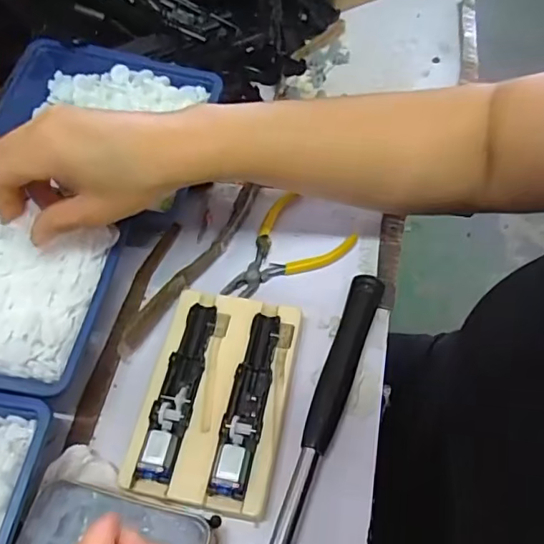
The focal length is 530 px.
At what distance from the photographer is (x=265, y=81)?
1.746 feet

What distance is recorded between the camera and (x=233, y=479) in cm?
30.8

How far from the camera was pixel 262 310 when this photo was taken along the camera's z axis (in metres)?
0.38

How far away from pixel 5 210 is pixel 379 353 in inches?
10.26

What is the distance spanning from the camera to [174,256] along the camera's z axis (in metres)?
0.42

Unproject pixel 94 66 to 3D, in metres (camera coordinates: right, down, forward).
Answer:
(-0.148, -0.172, 0.445)

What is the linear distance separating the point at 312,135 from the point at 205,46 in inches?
7.56

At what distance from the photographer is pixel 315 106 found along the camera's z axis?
0.35 meters

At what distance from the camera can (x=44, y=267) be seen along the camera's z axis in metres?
0.36

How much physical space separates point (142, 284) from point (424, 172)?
226 mm

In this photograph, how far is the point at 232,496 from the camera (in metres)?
0.31

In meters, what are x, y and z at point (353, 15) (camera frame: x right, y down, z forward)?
(0.086, -0.273, 0.566)

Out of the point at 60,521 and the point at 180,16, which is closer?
the point at 60,521

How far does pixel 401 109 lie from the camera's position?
354 millimetres

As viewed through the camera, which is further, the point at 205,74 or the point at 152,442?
the point at 205,74

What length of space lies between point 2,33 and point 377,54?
35.1cm

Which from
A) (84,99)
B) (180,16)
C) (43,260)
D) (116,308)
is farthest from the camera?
(180,16)

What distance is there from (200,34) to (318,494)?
417mm

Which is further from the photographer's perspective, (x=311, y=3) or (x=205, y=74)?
(x=311, y=3)

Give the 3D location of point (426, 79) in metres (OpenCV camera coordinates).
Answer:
(0.154, -0.191, 0.527)

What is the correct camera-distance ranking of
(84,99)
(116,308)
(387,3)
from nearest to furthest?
1. (116,308)
2. (84,99)
3. (387,3)

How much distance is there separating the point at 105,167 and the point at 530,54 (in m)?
1.81

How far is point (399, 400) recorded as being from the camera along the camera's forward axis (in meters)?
0.45
